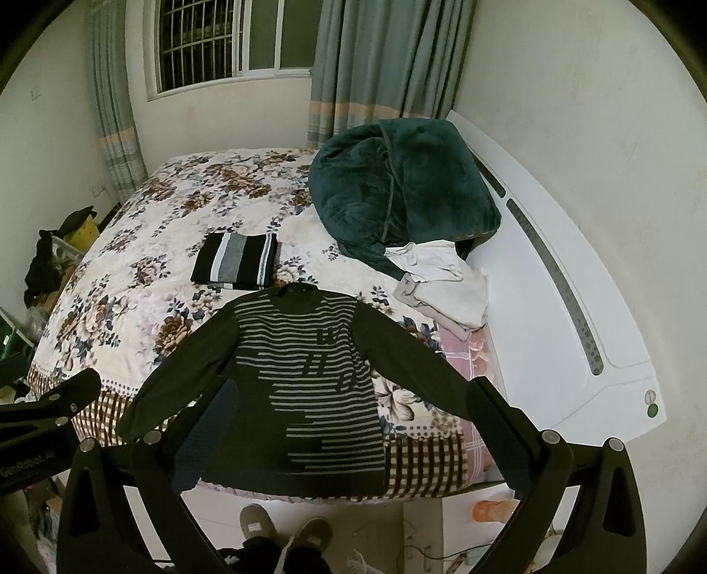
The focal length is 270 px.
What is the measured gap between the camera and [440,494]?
0.421 meters

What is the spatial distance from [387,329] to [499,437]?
569 millimetres

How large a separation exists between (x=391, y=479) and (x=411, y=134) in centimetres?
99.6

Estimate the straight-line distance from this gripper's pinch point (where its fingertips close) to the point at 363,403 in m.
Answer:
0.441

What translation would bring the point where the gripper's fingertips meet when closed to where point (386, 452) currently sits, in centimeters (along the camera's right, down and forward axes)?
(6.9, 26.5, 33.8)

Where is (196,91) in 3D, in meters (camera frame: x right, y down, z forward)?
(-1.022, -1.379, 1.173)

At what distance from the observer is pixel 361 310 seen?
672 millimetres

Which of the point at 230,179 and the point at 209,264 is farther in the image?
the point at 230,179

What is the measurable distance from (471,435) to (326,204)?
29.64 inches

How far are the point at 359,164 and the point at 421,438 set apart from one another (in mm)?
821

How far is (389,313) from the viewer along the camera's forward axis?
697 mm

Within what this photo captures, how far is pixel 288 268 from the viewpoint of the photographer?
0.760 meters

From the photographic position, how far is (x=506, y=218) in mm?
686

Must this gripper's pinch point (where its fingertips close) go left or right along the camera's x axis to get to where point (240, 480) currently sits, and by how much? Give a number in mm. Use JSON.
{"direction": "left", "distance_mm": 208}

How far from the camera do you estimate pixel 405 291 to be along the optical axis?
2.326 feet

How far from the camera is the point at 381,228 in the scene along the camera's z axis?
81.1cm

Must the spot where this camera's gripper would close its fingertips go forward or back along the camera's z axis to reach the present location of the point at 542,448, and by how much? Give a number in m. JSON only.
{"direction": "back", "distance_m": 0.072}

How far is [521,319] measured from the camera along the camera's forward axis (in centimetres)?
58.0

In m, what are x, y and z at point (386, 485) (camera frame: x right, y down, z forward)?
(0.069, 0.355, 0.424)

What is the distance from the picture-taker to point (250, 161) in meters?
1.177

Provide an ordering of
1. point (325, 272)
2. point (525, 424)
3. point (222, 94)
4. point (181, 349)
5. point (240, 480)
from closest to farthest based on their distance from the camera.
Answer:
point (525, 424) < point (240, 480) < point (181, 349) < point (325, 272) < point (222, 94)

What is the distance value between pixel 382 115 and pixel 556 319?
146.3 cm

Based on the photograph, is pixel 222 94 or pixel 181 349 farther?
pixel 222 94

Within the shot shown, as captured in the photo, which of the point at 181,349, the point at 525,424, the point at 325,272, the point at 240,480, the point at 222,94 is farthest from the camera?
the point at 222,94

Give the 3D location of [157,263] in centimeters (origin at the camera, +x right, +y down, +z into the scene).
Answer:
(-61.2, -11.3, 69.7)

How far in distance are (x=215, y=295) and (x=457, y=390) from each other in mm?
650

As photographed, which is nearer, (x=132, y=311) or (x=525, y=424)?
(x=525, y=424)
